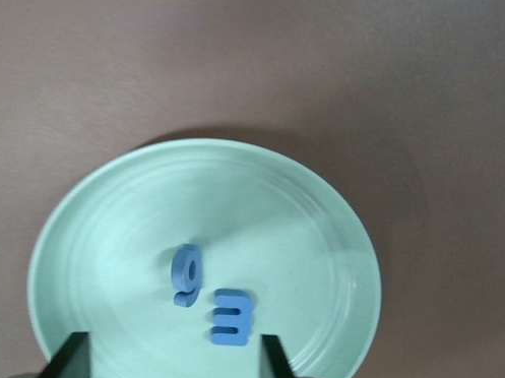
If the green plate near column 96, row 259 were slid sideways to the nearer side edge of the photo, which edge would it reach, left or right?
Left.

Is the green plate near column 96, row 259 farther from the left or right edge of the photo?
Right.

